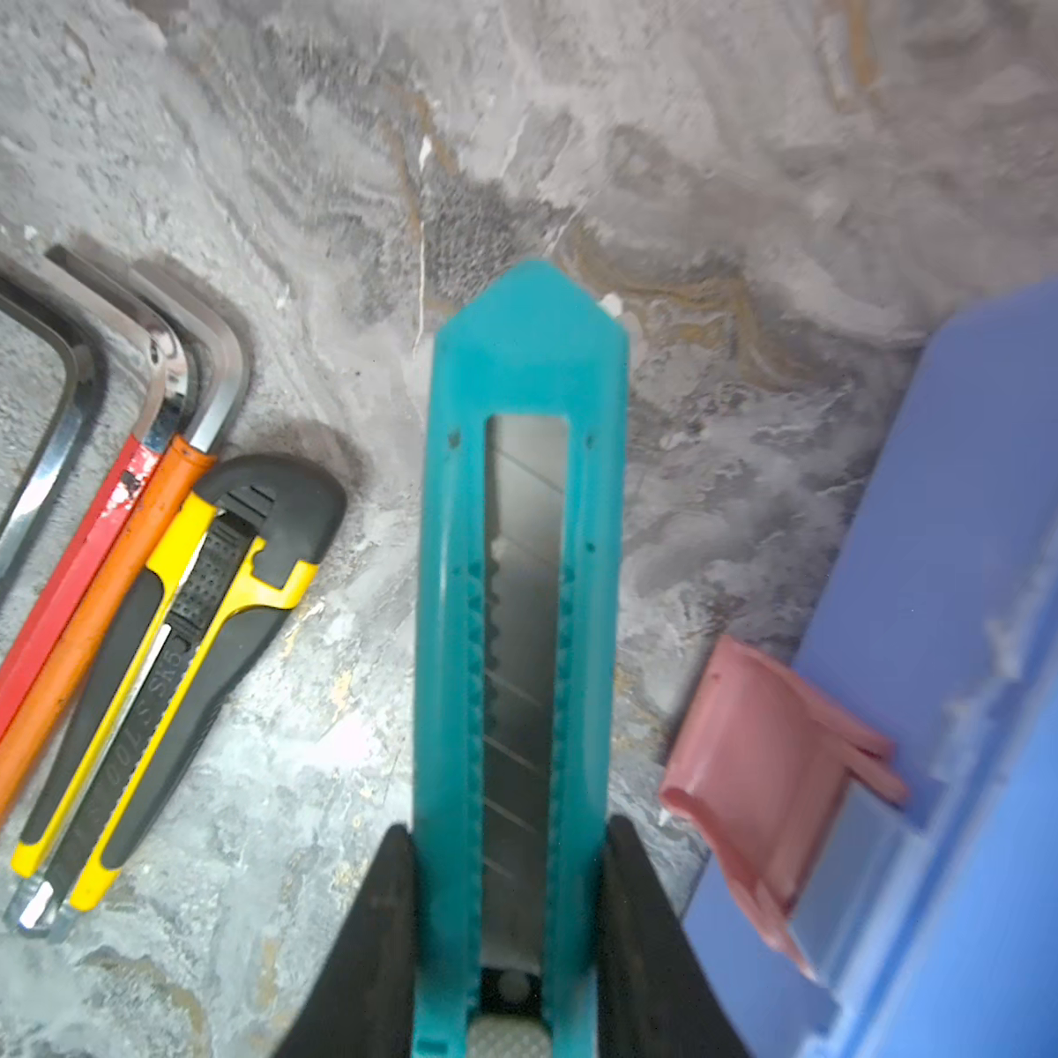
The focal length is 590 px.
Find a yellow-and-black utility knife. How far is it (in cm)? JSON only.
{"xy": [228, 575], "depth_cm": 15.4}
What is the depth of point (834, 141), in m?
0.156
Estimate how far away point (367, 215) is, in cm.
16.1
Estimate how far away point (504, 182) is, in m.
0.159
